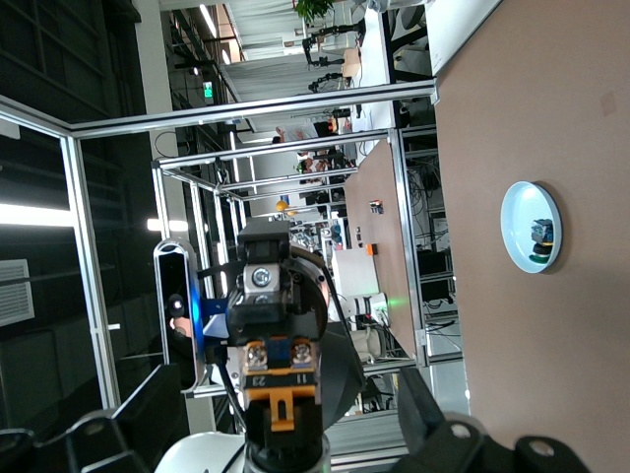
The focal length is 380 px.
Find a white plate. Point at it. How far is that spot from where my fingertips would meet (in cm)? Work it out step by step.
Where the fingertips would meet: at (292, 377), depth ~ 16.4 cm
White plate: at (528, 202), depth ~ 75.5 cm
Forward = object depth - fingertip depth = 75.5 - 16.4 = 59.1 cm
Right of the fingertips ~ 43.1 cm
Down from the fingertips ~ -13.1 cm
Total distance = sqrt(forward**2 + right**2 + down**2) = sqrt(59.1**2 + 43.1**2 + (-13.1)**2) = 74.3 cm
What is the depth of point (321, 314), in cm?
23.6
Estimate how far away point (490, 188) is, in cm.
92.4
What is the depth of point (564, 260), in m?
0.682
